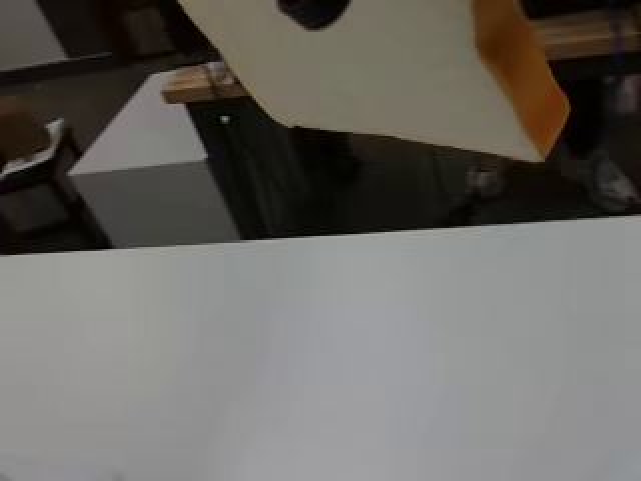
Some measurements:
* **the surface at (61,61) depth estimate:** 3.8 m.
* **the surface at (587,169) depth estimate:** 1.7 m.
* **the surface at (279,403) depth estimate:** 0.5 m.
